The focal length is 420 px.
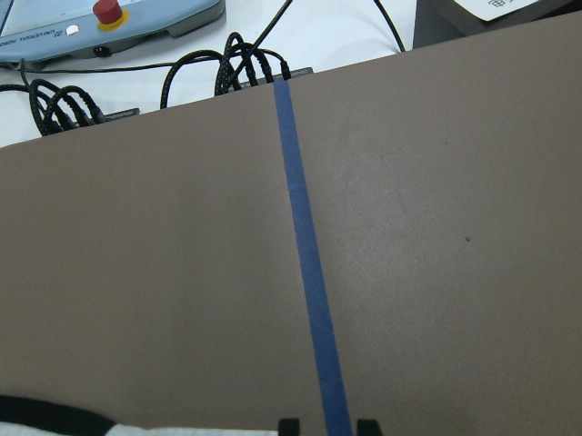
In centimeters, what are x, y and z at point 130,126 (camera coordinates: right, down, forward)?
(-10.9, -6.1, 28.3)

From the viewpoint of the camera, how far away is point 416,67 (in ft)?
0.872

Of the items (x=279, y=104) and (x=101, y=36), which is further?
(x=101, y=36)

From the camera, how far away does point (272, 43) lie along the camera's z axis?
18.23 inches

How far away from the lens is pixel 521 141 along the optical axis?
226mm

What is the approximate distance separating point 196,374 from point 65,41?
0.440 m

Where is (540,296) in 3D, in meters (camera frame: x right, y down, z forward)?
(0.109, 0.035, 0.184)

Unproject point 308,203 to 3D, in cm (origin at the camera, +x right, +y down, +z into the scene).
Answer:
(0.9, -0.7, 22.8)

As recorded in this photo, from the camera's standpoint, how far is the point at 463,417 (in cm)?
16.5

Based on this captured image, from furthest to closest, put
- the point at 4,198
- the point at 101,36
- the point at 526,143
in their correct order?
the point at 101,36 → the point at 4,198 → the point at 526,143

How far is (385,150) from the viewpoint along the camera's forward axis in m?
0.238

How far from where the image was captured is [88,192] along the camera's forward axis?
259 millimetres

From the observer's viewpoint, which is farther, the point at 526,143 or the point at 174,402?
the point at 526,143

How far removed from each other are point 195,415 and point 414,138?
0.592 ft

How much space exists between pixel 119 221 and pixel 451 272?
0.597 feet

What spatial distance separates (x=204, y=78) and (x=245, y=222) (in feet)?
0.903

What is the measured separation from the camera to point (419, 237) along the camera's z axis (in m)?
0.207

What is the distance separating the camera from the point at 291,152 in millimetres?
248

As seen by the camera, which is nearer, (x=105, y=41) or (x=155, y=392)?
(x=155, y=392)

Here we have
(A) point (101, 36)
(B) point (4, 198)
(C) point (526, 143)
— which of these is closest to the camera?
(C) point (526, 143)

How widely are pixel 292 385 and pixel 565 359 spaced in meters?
0.112

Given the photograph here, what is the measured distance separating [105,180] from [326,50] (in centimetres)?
28.3

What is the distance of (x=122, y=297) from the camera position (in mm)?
218
